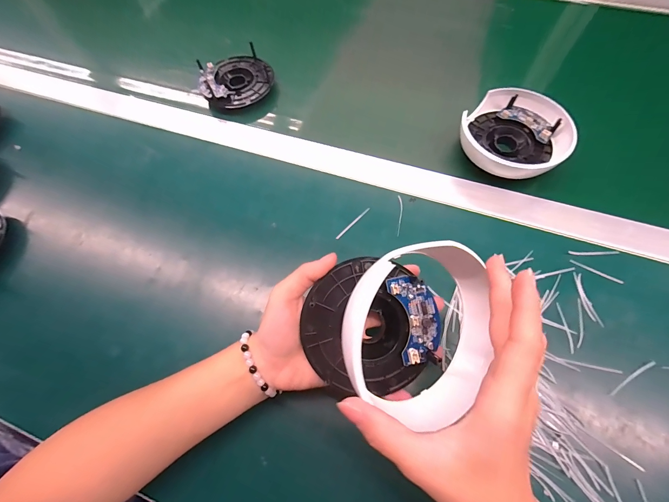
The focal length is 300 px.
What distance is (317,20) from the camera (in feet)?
3.780

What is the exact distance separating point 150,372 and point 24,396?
117mm

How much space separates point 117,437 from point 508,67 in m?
0.906

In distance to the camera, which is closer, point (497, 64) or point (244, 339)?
point (244, 339)

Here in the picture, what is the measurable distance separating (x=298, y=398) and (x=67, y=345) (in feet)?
0.788

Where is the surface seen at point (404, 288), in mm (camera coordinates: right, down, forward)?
(52, 28, 225)

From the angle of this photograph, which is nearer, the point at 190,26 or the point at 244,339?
the point at 244,339

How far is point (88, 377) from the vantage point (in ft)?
0.913

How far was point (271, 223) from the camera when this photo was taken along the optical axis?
0.336 m

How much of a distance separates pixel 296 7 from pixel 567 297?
50.75 inches

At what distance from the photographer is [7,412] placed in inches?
10.66

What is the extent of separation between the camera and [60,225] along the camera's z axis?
1.140 ft

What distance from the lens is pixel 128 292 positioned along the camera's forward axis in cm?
31.1

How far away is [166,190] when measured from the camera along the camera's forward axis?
1.206 ft

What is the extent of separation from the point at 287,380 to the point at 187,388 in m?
0.075

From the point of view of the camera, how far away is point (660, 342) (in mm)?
270

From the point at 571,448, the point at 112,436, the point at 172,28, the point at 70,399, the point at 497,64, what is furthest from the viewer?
the point at 172,28

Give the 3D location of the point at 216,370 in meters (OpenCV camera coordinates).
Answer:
(-0.090, 0.091, 0.230)

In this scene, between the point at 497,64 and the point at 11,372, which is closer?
the point at 11,372

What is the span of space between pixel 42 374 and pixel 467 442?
371 millimetres

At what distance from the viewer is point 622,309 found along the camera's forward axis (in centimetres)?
28.3

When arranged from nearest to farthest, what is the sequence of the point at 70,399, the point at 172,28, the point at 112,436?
1. the point at 112,436
2. the point at 70,399
3. the point at 172,28

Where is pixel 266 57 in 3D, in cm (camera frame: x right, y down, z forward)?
(-26.5, -75.1, 116.9)
